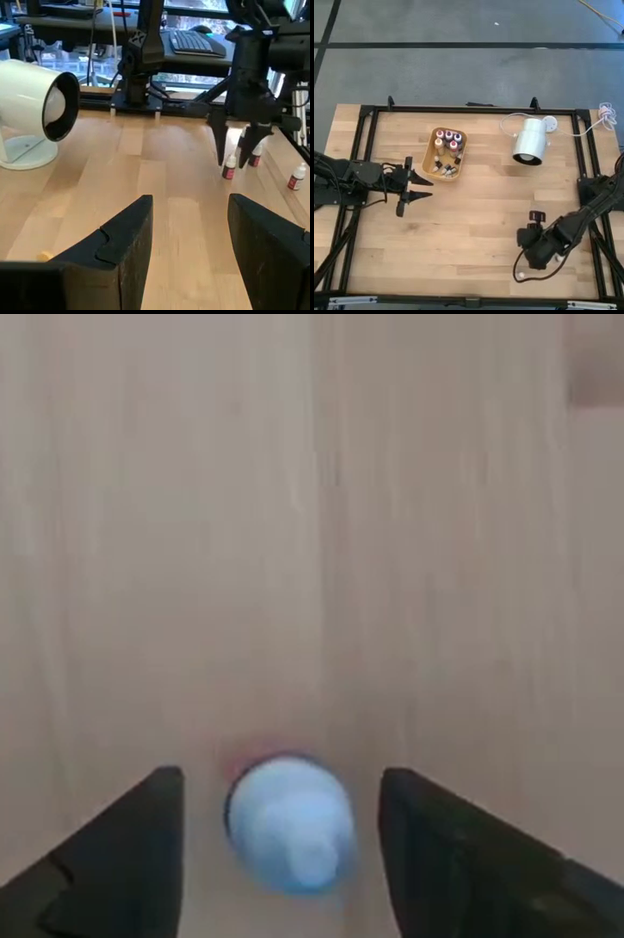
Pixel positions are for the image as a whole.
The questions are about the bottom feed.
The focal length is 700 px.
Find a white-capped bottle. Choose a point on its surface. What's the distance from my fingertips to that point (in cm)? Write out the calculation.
Where the fingertips would meet: at (281, 822), depth ≈ 10.9 cm
White-capped bottle: at (284, 825), depth ≈ 10.2 cm
Ahead = object depth − fingertip depth = 10.2 − 10.9 = -0.7 cm
Right of the fingertips ≈ 0.0 cm
Down from the fingertips ≈ -0.1 cm
Straight-line distance = √(ahead² + right² + down²) = √((-0.7)² + 0.0² + (-0.1)²) = 0.7 cm
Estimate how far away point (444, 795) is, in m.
0.097
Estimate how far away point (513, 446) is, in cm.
12.1
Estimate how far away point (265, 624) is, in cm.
12.1
